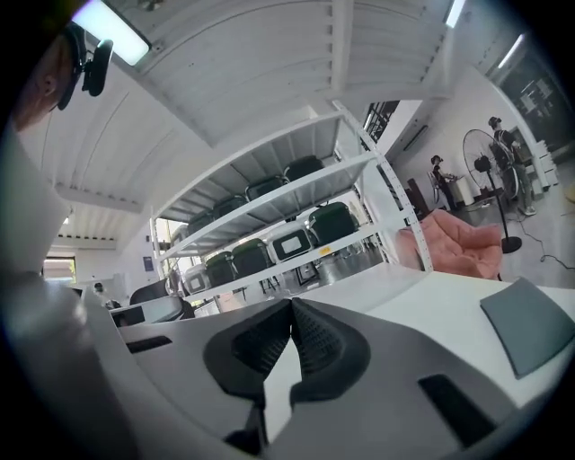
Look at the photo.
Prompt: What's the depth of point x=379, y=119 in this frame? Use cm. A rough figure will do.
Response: The depth is 312 cm.

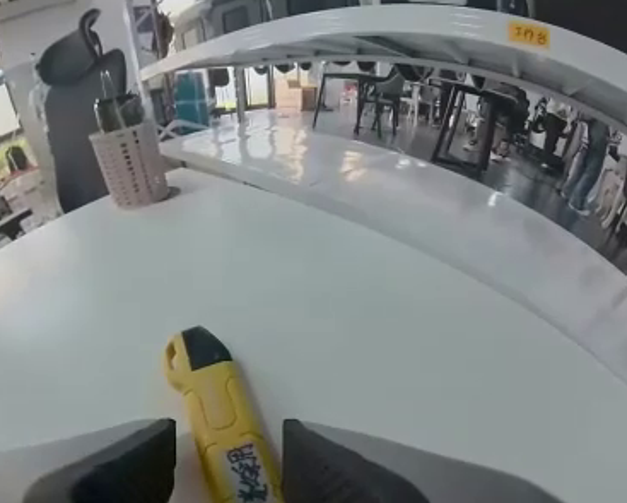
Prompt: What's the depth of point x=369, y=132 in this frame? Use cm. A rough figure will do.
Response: The depth is 358 cm.

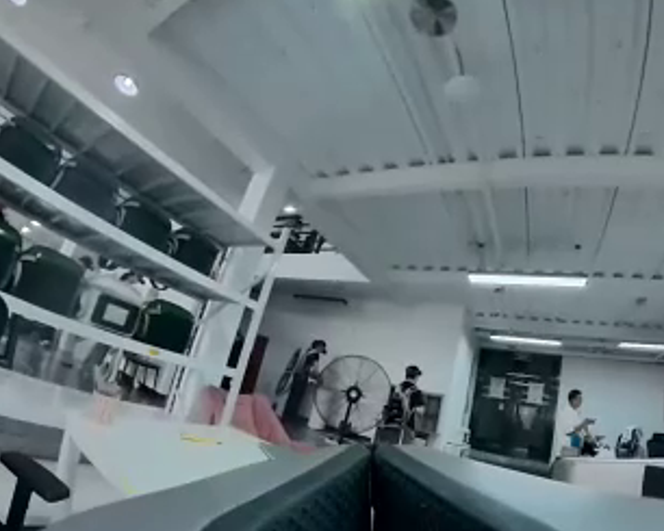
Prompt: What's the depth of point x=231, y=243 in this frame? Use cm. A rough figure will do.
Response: The depth is 249 cm.

